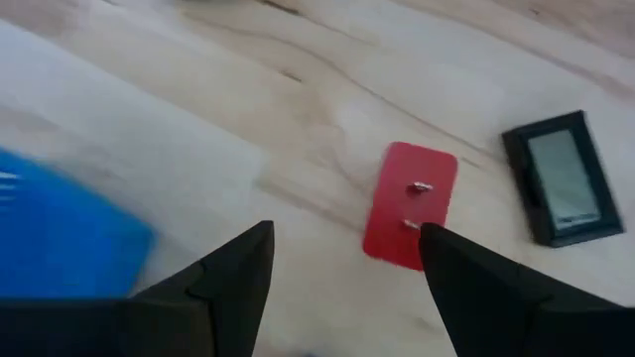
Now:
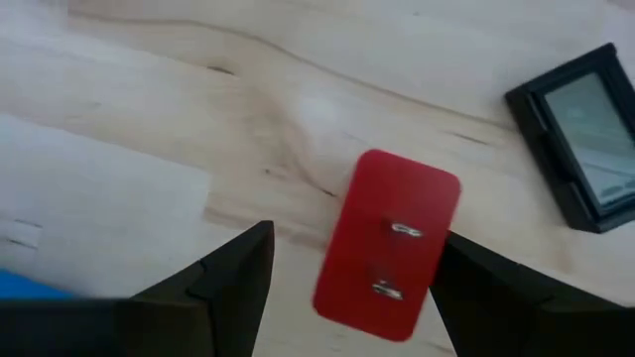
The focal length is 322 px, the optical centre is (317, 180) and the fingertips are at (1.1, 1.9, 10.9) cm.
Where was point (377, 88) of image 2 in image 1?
[406, 111]
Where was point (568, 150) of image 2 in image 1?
[541, 184]
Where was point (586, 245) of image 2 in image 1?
[544, 256]
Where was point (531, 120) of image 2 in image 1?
[516, 156]
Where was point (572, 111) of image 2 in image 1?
[548, 155]
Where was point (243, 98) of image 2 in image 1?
[302, 100]
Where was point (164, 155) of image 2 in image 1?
[233, 132]
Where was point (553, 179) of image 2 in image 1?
[527, 204]
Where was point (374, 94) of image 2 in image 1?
[402, 115]
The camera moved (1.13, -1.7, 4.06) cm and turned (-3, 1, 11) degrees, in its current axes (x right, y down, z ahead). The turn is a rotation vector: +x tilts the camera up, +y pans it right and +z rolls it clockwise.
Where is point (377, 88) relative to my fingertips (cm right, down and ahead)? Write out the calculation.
In image 1: (406, 111)
Lens distortion: small
Corrected for the turn = (406, 111) rotated by (3, -1, -11) degrees = (385, 78)
Disparity in y = 78 - 88 = -10 px
Pixels from centre = 78 - 180 = -102 px
Depth = (focal length × move down - pixels from centre × move ahead) / disparity = (322 × (-1.7) - (-102) × 4.06) / (-10) = (-547.4 - (-414.12)) / (-10) = -133.28 / (-10) = 13.3 cm
Right of the camera = (x - centre x) × depth / focal length = (377 - 317) × 13.3 / 322 = 2.5 cm
Down from the camera = (y - centre y) × depth / focal length = (88 - 180) × 13.3 / 322 = -3.8 cm
Offset = (right, down, depth) - fingertips = (2.5, -3.8, 13.3) - (1.1, 1.9, 10.9) = (1.4, -5.7, 2.4) cm
Between the fingers? no
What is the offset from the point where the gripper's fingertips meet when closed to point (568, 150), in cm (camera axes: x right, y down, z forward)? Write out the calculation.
In image 1: (541, 184)
Lens distortion: small
Corrected for the turn = (541, 184) rotated by (3, -1, -11) degrees = (529, 125)
Disparity in x = 529 - 568 = -39 px
Pixels from centre = 529 - 317 = 212 px
Depth = (focal length × move right - pixels from centre × move ahead) / disparity = (322 × 1.13 - 212 × 4.06) / (-39) = (363.86 - 860.72) / (-39) = -496.86 / (-39) = 12.7 cm
Right of the camera = (x - centre x) × depth / focal length = (568 - 317) × 12.7 / 322 = 9.9 cm
Down from the camera = (y - centre y) × depth / focal length = (150 - 180) × 12.7 / 322 = -1.2 cm
Offset = (right, down, depth) - fingertips = (9.9, -1.2, 12.7) - (1.1, 1.9, 10.9) = (8.8, -3.1, 1.8) cm
Between the fingers? no
